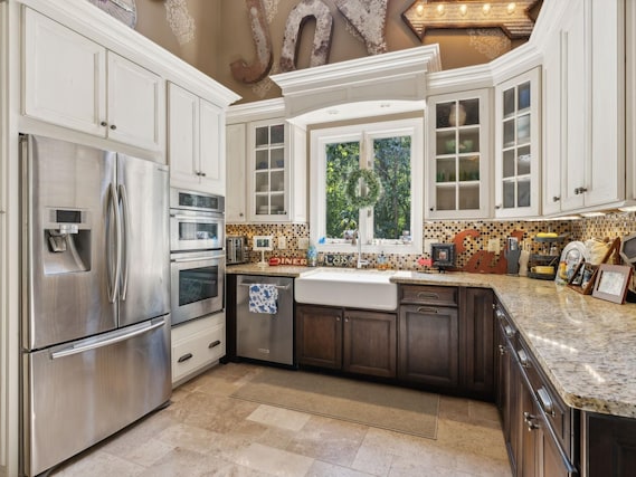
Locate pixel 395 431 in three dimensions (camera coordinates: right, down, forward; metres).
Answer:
(0.50, 1.25, 2.29)

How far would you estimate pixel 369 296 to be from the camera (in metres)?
2.91

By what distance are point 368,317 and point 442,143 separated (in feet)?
5.32

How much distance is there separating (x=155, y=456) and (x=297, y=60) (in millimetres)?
3753

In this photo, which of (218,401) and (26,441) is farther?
(218,401)

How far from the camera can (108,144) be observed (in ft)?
7.52

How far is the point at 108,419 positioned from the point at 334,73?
306 cm

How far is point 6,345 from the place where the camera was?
70.6 inches

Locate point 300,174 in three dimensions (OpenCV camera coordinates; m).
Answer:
(-0.19, -0.67, 3.78)

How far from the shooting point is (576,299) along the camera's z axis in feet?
6.18

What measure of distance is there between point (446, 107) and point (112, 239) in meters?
2.73

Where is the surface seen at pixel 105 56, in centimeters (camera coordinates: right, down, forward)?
(-133, -114, 224)

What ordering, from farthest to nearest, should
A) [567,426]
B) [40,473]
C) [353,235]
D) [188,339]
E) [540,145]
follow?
[353,235]
[188,339]
[540,145]
[40,473]
[567,426]

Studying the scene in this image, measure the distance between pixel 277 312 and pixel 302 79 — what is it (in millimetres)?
2134

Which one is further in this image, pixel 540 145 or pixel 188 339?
pixel 188 339

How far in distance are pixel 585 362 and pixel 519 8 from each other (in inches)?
127

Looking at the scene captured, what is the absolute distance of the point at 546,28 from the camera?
2194 mm

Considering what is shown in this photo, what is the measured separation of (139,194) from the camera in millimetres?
2345

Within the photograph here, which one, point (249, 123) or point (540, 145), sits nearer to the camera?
point (540, 145)

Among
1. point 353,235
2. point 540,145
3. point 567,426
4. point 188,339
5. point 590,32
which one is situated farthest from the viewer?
point 353,235

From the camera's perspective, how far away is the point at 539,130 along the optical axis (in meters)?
2.47

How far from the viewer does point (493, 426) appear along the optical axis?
2339mm

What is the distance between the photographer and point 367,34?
138 inches
